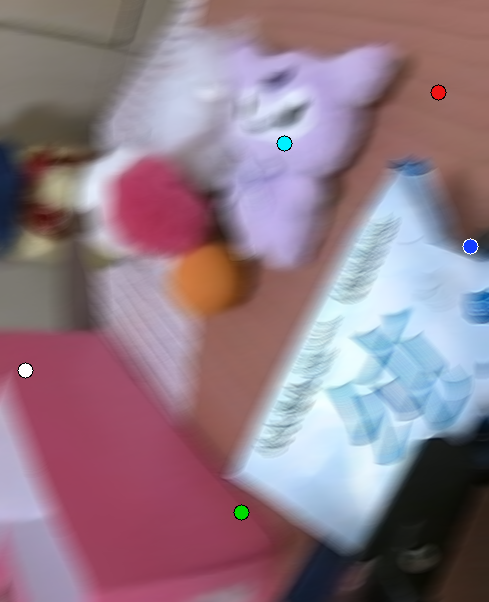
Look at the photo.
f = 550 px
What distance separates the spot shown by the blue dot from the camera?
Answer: Depth: 0.125m.
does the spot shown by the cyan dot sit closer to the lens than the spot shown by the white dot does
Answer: yes
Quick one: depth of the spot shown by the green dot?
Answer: Roughly 0.282m.
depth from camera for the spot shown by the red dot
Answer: 0.209m or so.
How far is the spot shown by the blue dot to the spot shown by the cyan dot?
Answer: Around 0.132m.
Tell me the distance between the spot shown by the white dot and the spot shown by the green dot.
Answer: approx 0.191m
